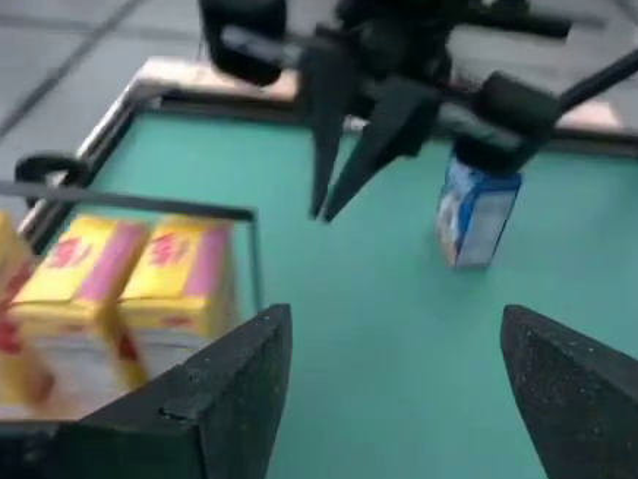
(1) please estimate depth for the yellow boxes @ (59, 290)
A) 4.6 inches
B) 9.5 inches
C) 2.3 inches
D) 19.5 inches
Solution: B
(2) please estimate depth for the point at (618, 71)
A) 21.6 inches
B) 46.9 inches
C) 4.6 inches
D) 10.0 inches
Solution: A
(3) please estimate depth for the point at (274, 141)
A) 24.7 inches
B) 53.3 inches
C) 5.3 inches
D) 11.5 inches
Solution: A
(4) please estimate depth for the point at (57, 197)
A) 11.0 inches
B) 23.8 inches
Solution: A
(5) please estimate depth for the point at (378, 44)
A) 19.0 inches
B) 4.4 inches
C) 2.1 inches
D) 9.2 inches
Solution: D
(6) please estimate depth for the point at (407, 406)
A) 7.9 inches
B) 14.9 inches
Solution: B
